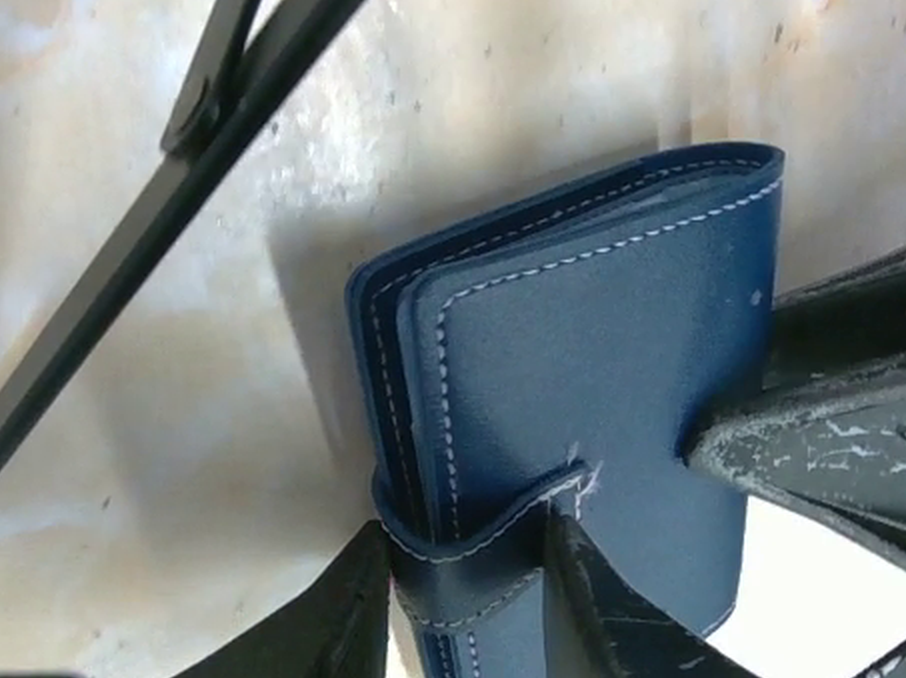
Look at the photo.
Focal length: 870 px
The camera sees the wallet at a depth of 12.7 centimetres.
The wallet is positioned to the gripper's right.
